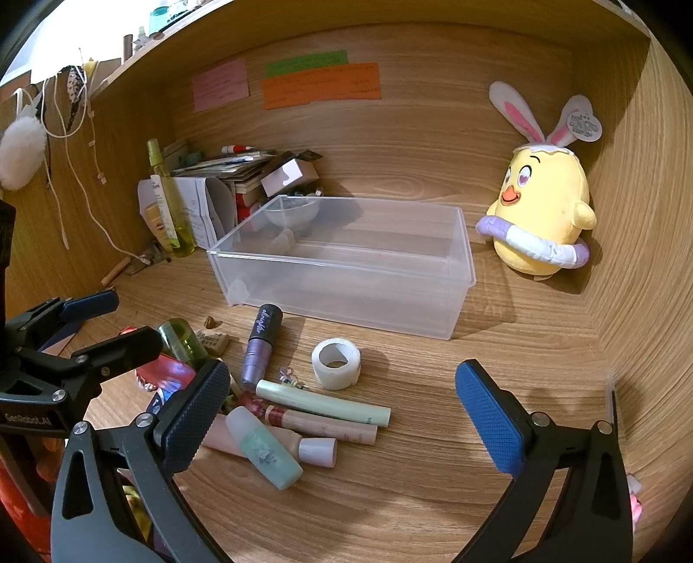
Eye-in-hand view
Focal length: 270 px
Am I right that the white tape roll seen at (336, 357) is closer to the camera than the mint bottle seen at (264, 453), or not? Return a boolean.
false

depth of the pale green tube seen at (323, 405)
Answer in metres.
Somewhere near 0.185 metres.

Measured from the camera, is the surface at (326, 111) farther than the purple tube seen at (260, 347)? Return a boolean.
true

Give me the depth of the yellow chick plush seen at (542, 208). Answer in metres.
Somewhere near 0.227 metres.

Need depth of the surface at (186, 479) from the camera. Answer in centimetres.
I'd say 14.2 centimetres.

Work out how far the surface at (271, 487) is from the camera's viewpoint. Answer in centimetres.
I'd estimate 14.4 centimetres.

